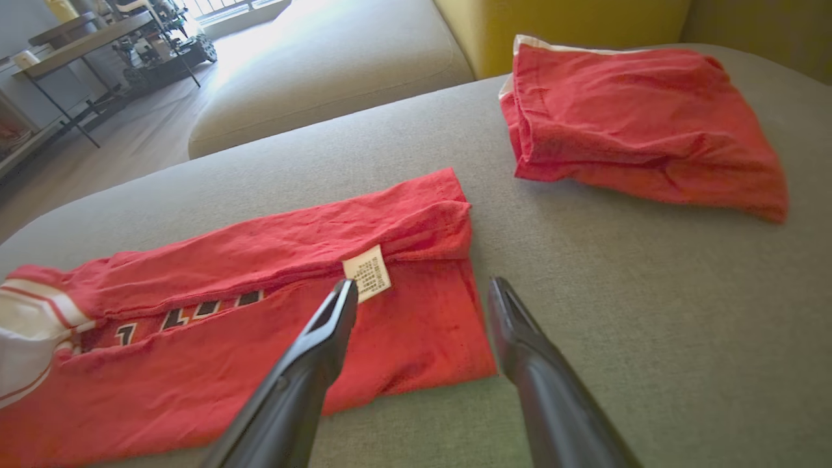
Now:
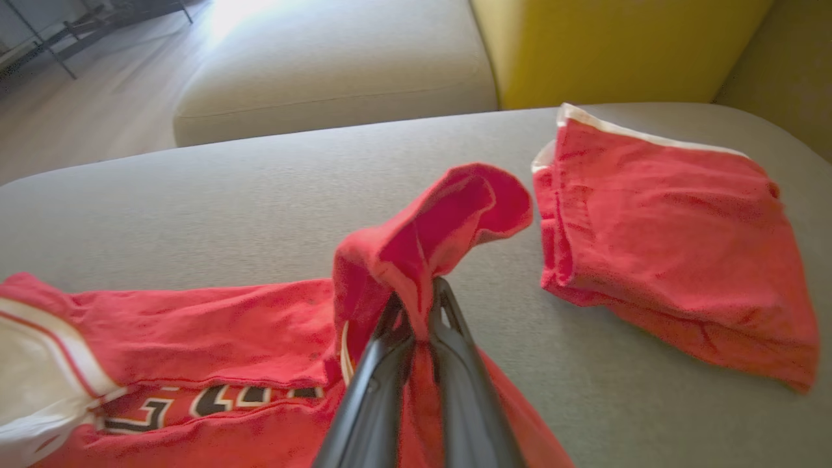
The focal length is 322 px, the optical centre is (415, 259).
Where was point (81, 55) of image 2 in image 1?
[103, 127]
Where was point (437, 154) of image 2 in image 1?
[418, 112]
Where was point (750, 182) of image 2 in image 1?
[688, 58]
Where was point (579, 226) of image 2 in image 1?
[537, 112]
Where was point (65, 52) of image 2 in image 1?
[89, 126]
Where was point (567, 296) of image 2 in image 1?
[537, 175]
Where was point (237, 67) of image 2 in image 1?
[241, 93]
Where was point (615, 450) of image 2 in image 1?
[601, 290]
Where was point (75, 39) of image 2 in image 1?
[97, 114]
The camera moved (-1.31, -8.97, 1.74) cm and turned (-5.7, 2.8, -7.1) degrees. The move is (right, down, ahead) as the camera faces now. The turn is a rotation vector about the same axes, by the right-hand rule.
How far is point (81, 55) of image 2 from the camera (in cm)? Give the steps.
In image 1: (103, 127)
Lens distortion: too large to triangulate
Estimated depth ≈ 181.7 cm
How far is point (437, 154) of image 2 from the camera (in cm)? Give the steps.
In image 1: (418, 112)
Lens distortion: small
Corrected for the turn = (418, 112) rotated by (5.7, -2.8, 7.1) degrees = (423, 72)
Shift in y = 72 - 154 = -82 px
Pixels from centre = 72 - 259 = -187 px
Depth = (focal length · move down - pixels from centre · move ahead) / shift = (322 · (-8.97) - (-187) · 1.74) / (-82) = (-2888.34 - (-325.38)) / (-82) = -2562.96 / (-82) = 31.3 cm
